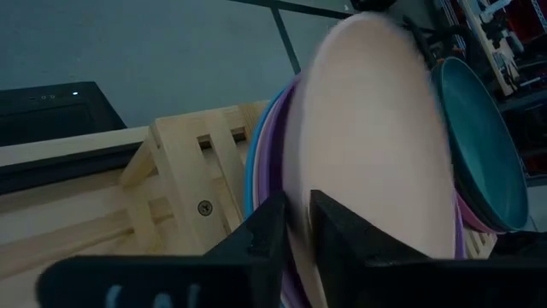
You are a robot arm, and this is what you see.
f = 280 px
What about the teal plate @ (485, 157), within 30 inches of the jaw tips? (Y/N)
Y
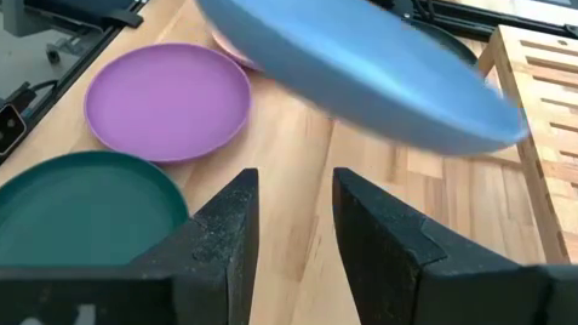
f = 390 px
What about the blue plate @ (326, 29), within 4.1 inches of the jaw tips? (Y/N)
N
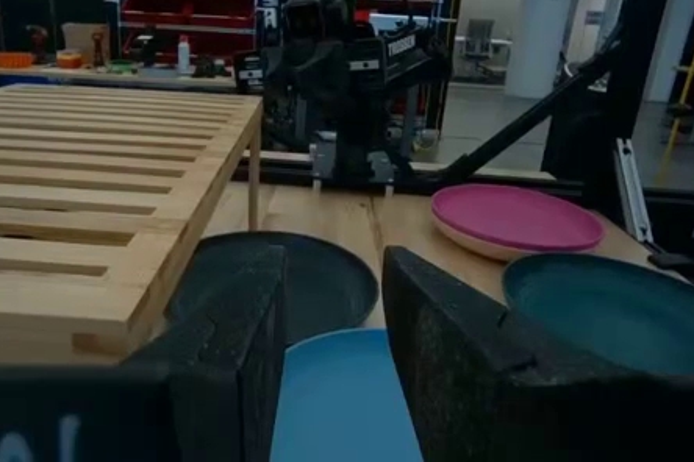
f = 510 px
What about the blue plate @ (344, 422), within 20 inches of the jaw tips? (Y/N)
Y
